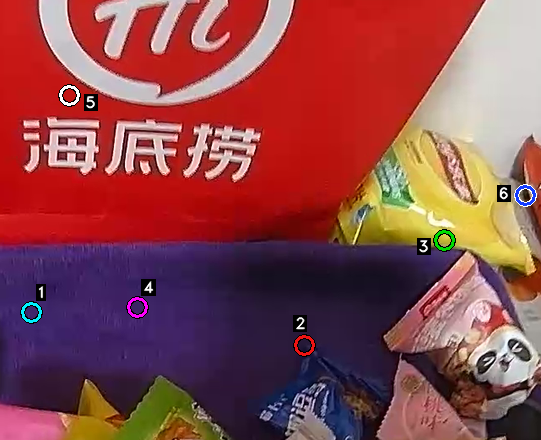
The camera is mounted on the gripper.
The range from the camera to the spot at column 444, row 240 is 0.32 m.
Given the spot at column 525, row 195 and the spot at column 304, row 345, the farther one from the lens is the spot at column 525, row 195.
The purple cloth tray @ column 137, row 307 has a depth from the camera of 0.24 m.
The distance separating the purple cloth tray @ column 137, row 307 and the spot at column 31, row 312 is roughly 0.05 m.
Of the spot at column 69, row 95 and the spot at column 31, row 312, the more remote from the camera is the spot at column 31, row 312.
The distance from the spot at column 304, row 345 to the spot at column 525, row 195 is 0.34 m.
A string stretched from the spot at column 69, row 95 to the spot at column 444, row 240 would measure 0.24 m.
